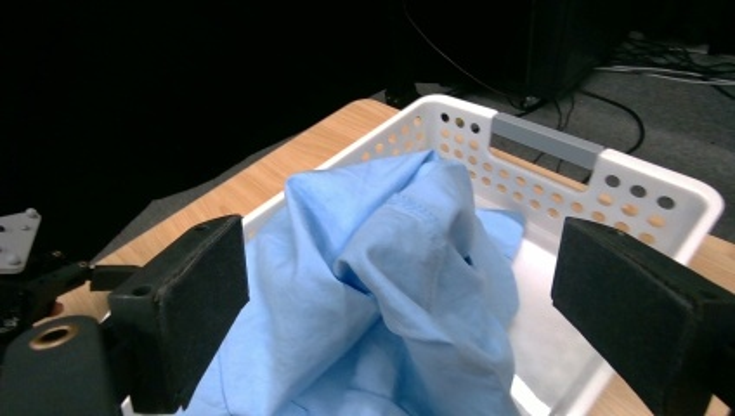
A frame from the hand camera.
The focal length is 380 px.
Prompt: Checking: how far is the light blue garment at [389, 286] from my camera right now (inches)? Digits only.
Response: 4.7

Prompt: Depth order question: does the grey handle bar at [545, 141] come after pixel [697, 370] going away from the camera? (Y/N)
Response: Y

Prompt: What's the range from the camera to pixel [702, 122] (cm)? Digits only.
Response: 124.4

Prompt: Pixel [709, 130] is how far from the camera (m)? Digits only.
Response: 1.209

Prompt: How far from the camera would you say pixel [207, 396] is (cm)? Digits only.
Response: 16.2

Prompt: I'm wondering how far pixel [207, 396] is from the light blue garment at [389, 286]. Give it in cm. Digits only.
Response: 10.4

